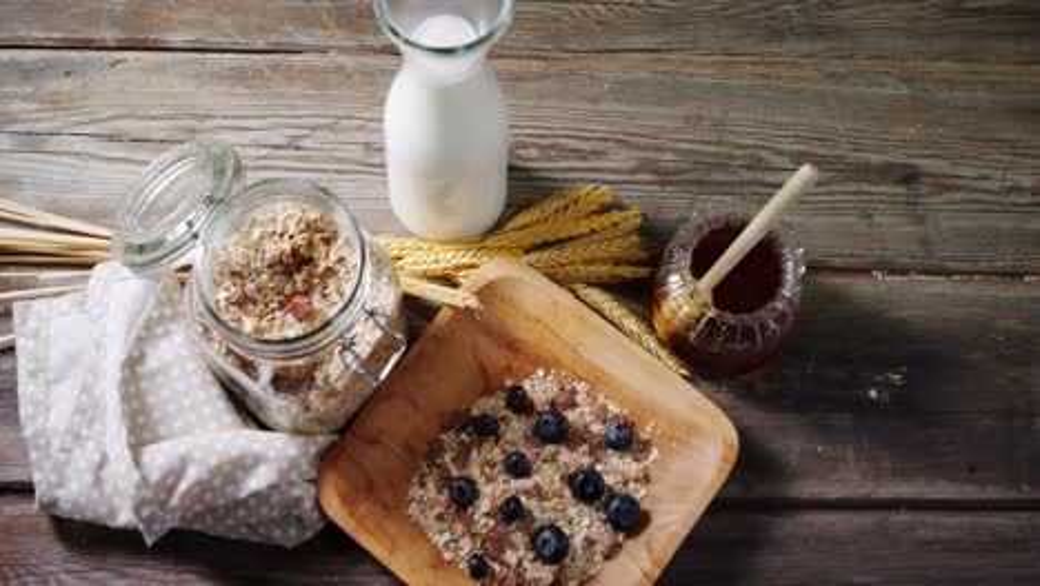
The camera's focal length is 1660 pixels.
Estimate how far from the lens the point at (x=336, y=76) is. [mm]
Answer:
~989 millimeters
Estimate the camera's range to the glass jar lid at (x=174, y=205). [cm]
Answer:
~89 centimeters
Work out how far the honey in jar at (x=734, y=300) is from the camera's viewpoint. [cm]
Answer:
~94 centimeters
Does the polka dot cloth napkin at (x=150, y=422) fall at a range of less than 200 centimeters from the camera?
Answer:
yes
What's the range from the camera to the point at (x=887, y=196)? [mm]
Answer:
~991 millimeters
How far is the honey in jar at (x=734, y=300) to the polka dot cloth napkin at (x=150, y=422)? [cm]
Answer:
~33 centimeters
